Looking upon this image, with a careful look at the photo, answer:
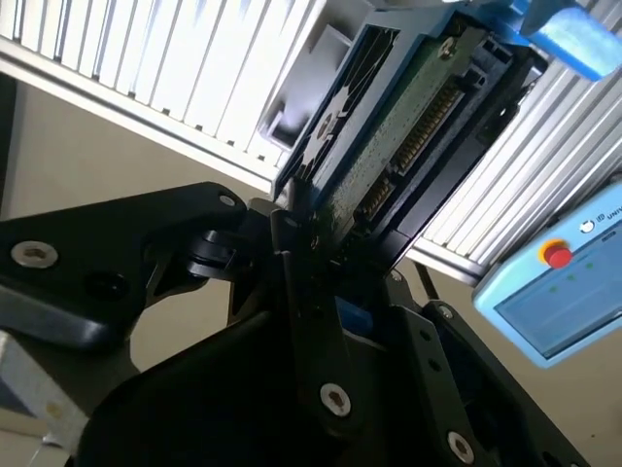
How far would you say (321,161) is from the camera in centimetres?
15.6

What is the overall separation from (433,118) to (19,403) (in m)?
0.110

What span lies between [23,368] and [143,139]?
4.516 feet

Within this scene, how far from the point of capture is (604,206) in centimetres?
46.3

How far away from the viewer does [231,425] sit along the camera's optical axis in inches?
2.48

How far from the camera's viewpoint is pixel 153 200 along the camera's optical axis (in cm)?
9.6

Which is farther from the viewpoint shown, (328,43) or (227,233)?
(328,43)

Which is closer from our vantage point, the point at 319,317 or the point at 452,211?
the point at 319,317

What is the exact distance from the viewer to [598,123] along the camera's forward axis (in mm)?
443

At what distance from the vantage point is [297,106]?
0.427m

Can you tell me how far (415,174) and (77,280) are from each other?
0.084m

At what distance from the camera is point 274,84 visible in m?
0.427

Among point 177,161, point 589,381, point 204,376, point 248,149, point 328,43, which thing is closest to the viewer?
point 204,376

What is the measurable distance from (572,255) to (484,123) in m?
0.507

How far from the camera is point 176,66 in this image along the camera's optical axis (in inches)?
16.50

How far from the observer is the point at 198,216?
0.099 meters

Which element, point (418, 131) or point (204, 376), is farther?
point (418, 131)

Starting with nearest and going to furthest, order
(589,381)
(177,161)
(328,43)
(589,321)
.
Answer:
(328,43) < (589,321) < (177,161) < (589,381)

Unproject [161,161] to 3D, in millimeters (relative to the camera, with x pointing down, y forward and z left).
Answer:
(-242, 1332, 513)

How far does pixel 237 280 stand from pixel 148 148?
1.342 metres

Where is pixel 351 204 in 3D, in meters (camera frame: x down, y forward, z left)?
(-0.008, 0.118, -0.013)

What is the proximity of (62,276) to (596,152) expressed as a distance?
56.4 centimetres

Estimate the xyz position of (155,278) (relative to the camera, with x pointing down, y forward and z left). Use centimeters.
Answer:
(1.1, 9.4, 3.8)
